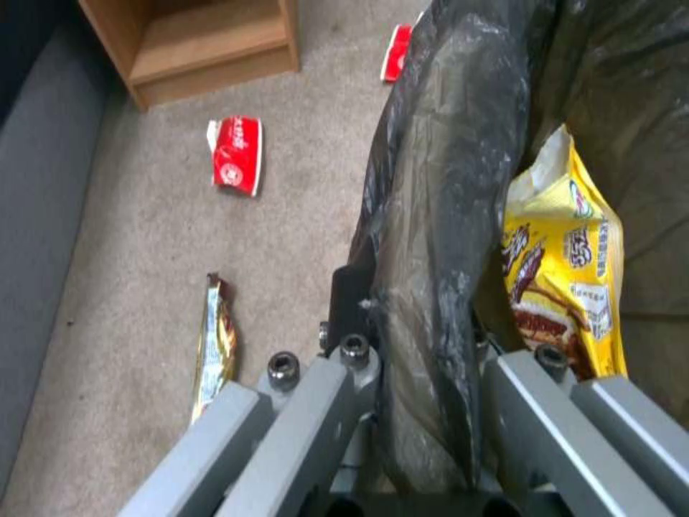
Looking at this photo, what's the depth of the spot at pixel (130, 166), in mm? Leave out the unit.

798

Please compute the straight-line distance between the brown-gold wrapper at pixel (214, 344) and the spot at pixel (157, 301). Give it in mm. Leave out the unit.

153

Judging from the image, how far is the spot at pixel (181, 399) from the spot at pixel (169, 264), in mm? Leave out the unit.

210

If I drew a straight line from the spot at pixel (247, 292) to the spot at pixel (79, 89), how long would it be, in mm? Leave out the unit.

581

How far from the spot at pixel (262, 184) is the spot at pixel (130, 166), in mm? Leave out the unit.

330

